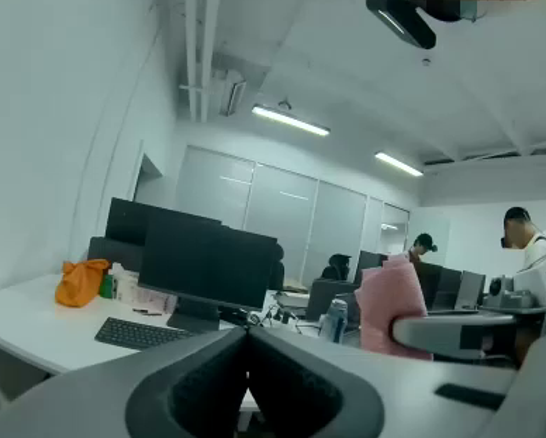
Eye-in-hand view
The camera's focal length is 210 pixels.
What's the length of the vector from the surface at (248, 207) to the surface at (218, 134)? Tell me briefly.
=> Just about 4.3 feet.
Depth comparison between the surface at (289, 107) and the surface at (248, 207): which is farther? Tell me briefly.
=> The surface at (248, 207) is further away.
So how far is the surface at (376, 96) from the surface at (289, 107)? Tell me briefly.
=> Around 5.1 feet.
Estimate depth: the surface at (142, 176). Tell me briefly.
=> It's 9.5 feet away.
